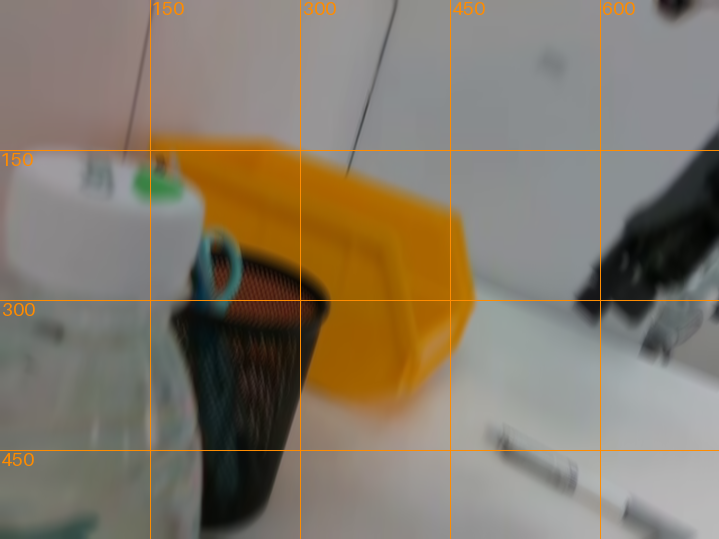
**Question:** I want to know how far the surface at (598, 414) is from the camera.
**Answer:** 21.8 inches.

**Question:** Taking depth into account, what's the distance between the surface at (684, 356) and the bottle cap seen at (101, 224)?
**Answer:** 99.0 inches.

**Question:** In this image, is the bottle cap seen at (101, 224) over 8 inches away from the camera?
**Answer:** No.

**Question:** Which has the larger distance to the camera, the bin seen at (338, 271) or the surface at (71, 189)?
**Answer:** The bin seen at (338, 271).

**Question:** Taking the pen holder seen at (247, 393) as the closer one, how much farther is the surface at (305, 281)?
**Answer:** 1.8 inches.

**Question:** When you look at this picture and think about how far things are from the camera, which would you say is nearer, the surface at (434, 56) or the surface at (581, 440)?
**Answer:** The surface at (581, 440).

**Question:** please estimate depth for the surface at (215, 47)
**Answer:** 22.0 inches.

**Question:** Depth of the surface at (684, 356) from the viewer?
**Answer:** 91.4 inches.

